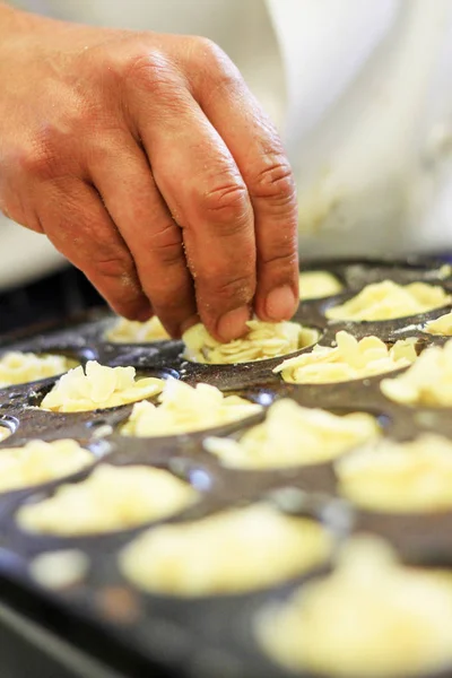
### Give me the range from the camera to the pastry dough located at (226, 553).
Approx. 0.291 m

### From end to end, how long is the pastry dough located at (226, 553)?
Approx. 0.051 m

